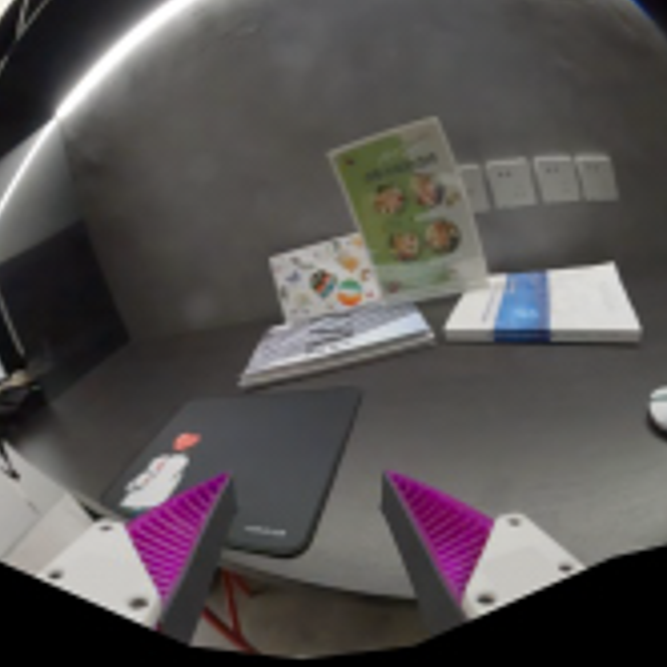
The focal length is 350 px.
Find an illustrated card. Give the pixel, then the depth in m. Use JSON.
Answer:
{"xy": [399, 198], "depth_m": 0.576}

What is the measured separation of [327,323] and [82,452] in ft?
1.679

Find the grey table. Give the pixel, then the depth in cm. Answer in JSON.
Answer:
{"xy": [516, 435], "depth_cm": 28.8}

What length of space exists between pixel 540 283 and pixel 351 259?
375 millimetres

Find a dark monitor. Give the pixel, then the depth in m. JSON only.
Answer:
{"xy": [46, 295], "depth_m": 0.797}

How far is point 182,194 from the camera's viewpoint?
0.786 metres

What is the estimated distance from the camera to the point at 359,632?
31.38 inches

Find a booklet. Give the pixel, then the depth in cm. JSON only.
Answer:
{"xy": [548, 307], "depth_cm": 44.4}

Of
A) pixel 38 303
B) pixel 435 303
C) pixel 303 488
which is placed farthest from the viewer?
pixel 38 303

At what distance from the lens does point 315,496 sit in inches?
11.41

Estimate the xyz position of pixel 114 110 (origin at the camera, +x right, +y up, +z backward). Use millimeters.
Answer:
(-628, 675, -725)

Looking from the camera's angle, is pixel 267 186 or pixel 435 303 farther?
pixel 267 186

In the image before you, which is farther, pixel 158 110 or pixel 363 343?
pixel 158 110

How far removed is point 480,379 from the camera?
1.280ft

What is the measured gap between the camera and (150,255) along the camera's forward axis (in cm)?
90.2

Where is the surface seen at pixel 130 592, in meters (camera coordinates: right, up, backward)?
(-0.048, -0.064, -0.056)

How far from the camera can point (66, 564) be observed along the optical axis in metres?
0.058

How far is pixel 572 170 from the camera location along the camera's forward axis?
49.6 cm

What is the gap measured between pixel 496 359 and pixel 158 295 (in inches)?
36.08

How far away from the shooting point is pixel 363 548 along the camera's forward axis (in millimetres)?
231

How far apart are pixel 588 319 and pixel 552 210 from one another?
0.938 ft
